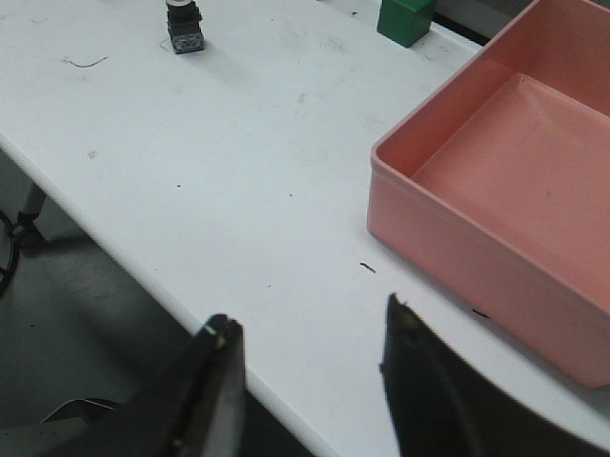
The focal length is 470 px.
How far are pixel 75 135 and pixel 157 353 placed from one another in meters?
0.71

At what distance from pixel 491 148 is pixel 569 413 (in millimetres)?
254

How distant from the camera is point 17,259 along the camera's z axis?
1179 millimetres

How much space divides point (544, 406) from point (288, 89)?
1.269 feet

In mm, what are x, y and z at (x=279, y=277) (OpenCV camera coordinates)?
(-19, 51, 396)

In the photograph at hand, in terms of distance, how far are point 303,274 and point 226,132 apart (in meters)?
0.18

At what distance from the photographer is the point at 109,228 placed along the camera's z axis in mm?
415

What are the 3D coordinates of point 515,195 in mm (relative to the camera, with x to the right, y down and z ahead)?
(202, -21, 448)

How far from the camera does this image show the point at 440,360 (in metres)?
0.09

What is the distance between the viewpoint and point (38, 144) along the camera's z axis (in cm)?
46.5

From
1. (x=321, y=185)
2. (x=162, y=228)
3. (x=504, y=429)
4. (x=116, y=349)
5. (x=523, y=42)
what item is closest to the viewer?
(x=504, y=429)

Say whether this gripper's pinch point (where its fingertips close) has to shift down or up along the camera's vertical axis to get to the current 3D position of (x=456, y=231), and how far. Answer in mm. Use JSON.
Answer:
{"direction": "up", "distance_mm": 22}

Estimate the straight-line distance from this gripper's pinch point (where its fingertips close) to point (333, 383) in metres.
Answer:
0.25

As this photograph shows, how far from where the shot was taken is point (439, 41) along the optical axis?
0.58m

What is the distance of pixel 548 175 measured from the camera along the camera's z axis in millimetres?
464

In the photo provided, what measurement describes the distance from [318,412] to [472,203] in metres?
0.24

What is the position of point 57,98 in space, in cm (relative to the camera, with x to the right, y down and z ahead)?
(-25.9, -12.6, 50.1)

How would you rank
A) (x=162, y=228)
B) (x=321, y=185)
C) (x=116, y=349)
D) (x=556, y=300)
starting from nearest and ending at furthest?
(x=556, y=300) < (x=162, y=228) < (x=321, y=185) < (x=116, y=349)

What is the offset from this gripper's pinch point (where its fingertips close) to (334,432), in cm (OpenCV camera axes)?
(1.9, 11.9, 21.5)

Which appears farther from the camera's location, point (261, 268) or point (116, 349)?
point (116, 349)

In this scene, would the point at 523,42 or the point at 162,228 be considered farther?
the point at 523,42

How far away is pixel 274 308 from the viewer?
0.38 m

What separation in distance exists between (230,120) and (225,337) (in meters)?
0.42

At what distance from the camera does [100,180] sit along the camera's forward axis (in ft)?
1.46

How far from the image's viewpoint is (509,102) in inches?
20.49

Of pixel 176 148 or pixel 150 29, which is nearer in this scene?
pixel 176 148

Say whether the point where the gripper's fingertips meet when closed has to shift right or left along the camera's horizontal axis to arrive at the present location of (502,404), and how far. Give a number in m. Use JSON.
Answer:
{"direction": "right", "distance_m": 0.027}
